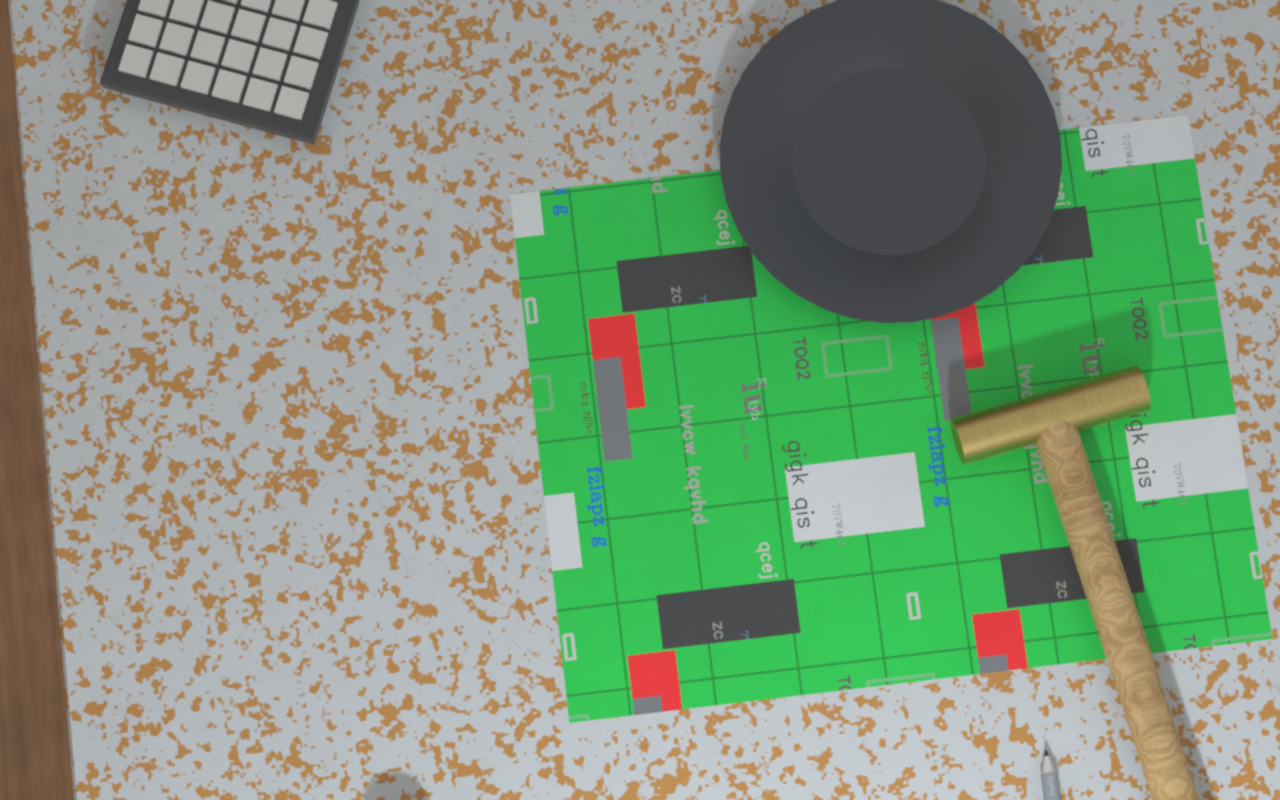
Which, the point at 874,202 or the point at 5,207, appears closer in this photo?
the point at 874,202

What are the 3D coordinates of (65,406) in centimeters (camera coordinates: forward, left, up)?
(160.8, 33.0, -0.4)

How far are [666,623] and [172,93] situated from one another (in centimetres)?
42.1

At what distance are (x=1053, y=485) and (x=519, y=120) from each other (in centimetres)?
37.5

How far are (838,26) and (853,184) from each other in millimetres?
94

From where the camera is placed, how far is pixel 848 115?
1.63 m

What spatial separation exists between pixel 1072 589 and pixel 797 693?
0.546 feet

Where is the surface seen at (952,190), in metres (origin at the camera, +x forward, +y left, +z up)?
(1.622, -0.181, 0.121)

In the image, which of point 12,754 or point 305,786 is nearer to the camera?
point 305,786

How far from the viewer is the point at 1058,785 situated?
155.5 centimetres

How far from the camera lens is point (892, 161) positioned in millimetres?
1626

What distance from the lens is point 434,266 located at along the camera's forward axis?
1.62m

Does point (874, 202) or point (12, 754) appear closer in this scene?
point (874, 202)

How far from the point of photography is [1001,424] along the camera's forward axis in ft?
5.16

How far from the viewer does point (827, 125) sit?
163.0 cm

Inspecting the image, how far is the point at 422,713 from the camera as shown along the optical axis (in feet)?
5.16

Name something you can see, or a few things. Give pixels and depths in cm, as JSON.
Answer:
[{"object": "hammer", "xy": [1093, 546], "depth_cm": 156.0}]

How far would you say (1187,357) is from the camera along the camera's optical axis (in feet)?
5.27
